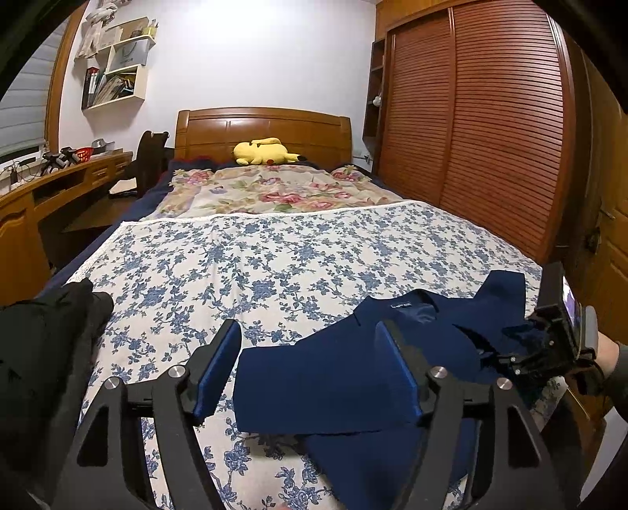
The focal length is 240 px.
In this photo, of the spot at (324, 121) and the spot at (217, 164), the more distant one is the spot at (324, 121).
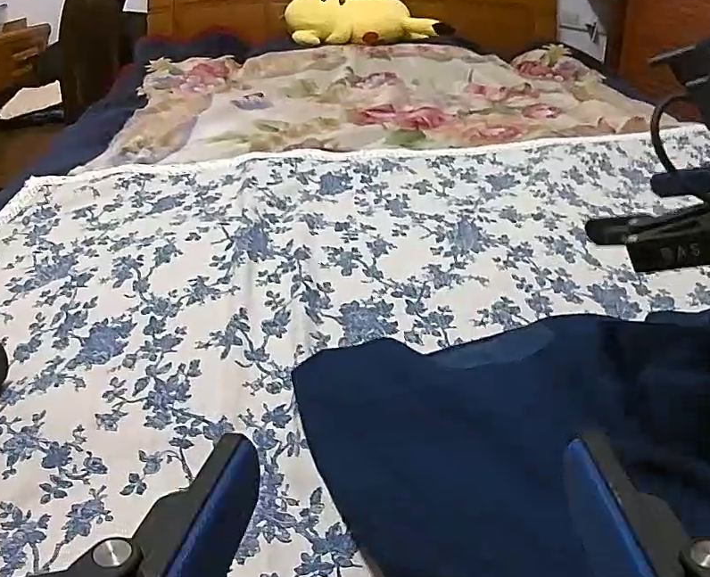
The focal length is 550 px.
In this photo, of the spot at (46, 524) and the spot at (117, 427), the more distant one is the spot at (117, 427).
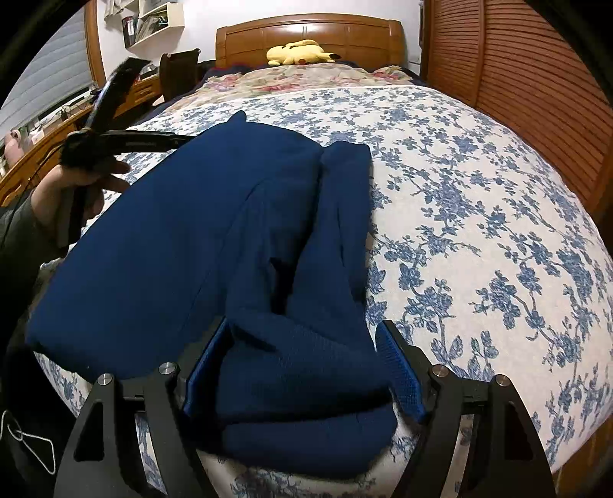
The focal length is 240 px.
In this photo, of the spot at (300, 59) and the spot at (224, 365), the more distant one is the spot at (300, 59).
